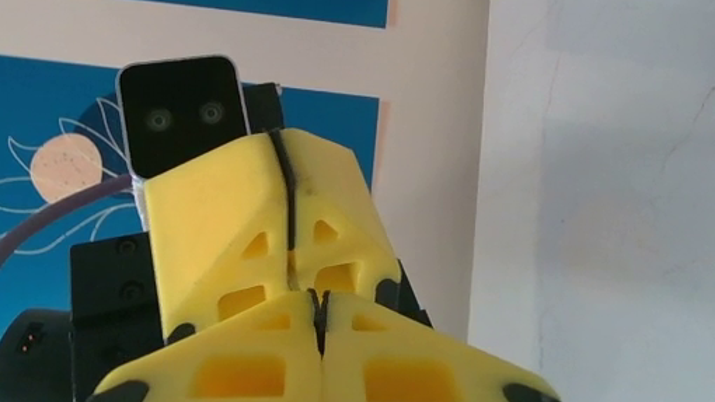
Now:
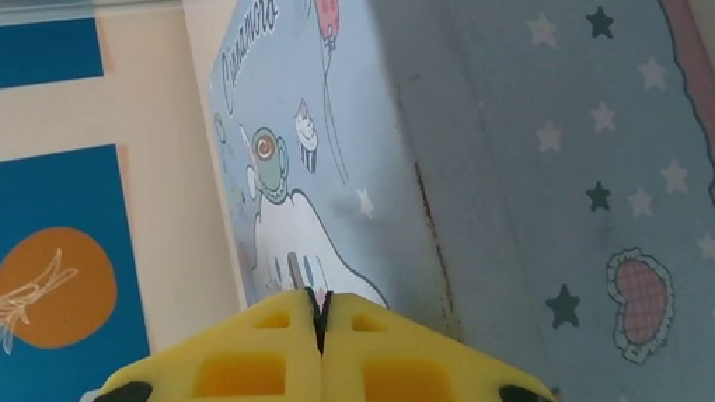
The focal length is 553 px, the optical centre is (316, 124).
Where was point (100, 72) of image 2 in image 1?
[382, 24]
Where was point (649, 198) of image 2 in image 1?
out of view
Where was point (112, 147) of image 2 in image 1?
[376, 101]
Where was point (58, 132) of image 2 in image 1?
[329, 72]
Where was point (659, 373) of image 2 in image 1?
out of view
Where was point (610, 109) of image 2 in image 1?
out of view
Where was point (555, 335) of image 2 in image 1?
out of view
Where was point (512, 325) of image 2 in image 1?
out of view
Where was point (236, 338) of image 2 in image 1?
on the gripper
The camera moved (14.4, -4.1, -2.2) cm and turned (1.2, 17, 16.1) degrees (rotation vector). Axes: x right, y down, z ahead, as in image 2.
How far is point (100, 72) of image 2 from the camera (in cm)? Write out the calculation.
In image 1: (382, 24)
Lens distortion: small
Without the rotation = (382, 24) rotated by (-1.2, -17, -16.1) degrees = (189, 43)
Parallax in x = 189 − 100 = 89 px
Pixels from centre = 189 − 316 = -127 px
Depth = (focal length × move right − pixels from centre × move ahead) / parallax = (553 × 14.4 − (-127) × (-2.2)) / 89 = (7963.2 − 279.4) / 89 = 7683.8 / 89 = 86.3 cm
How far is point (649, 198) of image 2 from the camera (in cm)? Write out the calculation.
In image 1: out of view, so can't triangulate
Depth by eye ≈ 10.7 cm
